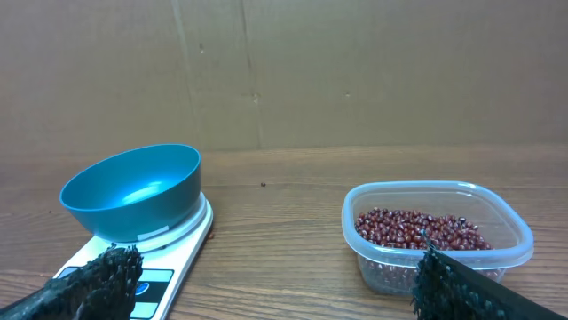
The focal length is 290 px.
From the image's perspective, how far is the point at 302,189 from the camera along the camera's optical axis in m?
0.481

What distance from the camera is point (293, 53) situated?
0.558 m

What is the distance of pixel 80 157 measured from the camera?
0.731 meters

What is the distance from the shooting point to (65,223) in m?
0.463

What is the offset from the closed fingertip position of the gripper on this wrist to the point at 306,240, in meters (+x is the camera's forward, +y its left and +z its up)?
(0.274, -0.032, -0.069)

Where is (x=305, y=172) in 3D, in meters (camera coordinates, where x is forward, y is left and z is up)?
(0.531, -0.045, -0.026)

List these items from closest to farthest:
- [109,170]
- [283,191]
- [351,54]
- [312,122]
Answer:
[109,170]
[283,191]
[351,54]
[312,122]

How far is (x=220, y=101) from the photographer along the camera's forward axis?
62.4cm

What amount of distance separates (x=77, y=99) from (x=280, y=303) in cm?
68.5

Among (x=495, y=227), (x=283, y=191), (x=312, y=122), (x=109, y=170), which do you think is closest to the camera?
(x=495, y=227)

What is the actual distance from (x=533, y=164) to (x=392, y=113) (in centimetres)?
24.2

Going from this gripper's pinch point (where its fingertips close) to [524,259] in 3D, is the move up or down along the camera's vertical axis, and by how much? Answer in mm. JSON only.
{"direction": "down", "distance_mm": 44}

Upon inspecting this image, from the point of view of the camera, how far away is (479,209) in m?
0.304

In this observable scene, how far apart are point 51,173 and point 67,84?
0.687ft

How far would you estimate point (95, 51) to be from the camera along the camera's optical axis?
62.1cm

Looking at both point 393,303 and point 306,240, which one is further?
point 306,240

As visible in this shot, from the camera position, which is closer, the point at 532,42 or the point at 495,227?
the point at 495,227

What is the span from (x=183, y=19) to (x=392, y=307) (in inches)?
23.17

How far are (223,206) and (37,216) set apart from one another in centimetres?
33.0

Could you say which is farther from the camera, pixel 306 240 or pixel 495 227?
pixel 306 240

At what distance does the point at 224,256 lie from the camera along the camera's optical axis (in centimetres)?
35.9

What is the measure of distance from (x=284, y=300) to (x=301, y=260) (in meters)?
0.056

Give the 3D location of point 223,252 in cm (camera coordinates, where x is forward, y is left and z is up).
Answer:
(36.6, 7.4, -11.8)

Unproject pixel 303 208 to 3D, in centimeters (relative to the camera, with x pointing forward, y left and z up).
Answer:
(43.4, -3.2, -7.4)

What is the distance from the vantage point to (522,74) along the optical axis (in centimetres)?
50.5

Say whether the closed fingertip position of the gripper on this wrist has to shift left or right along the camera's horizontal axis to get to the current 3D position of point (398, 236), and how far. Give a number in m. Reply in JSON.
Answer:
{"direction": "right", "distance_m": 0.117}

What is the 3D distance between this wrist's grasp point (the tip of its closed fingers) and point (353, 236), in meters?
0.186
